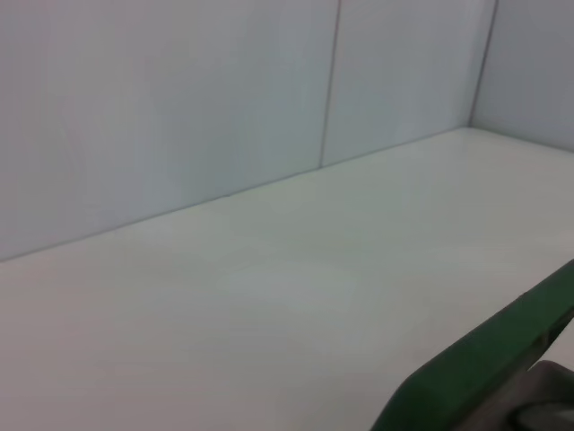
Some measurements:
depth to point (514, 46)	31 in
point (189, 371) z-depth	11 in
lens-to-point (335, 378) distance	12 in
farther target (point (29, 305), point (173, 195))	Point (173, 195)
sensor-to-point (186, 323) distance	13 in
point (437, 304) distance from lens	15 in
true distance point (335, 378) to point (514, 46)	26 in
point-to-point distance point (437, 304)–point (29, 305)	10 in
